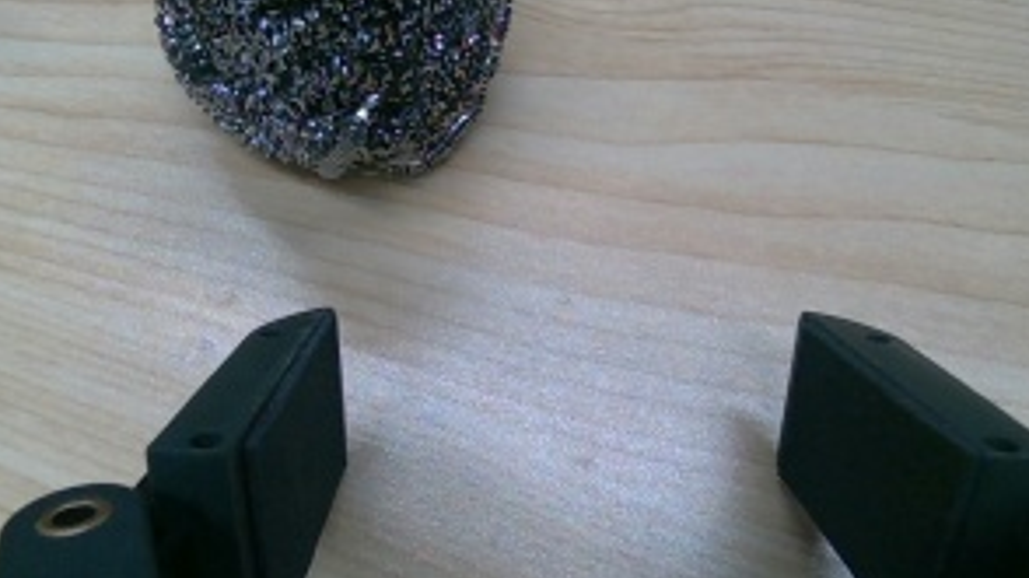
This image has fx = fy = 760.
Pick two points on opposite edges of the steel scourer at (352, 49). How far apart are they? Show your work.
Actual size: about 5.5 cm
Endpoints: (162, 49), (502, 49)
Size in pixels = 502 - 162 = 340 px
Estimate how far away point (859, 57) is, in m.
0.15
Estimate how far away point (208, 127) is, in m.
0.14
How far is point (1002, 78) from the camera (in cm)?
14.8
